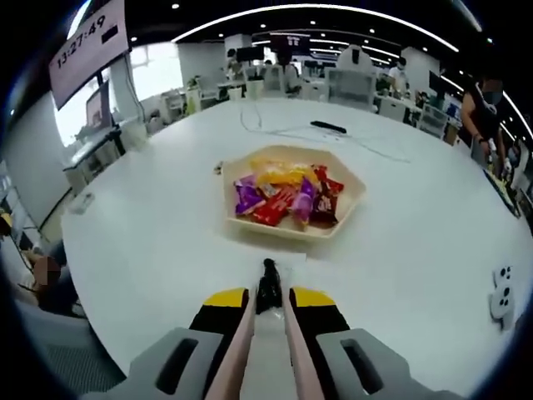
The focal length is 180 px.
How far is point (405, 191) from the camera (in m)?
0.267
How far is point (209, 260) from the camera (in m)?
0.192
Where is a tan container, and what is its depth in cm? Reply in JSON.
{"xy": [237, 168], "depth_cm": 28.7}
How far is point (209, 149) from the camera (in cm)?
40.6
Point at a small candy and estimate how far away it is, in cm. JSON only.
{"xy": [269, 214], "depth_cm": 21.5}
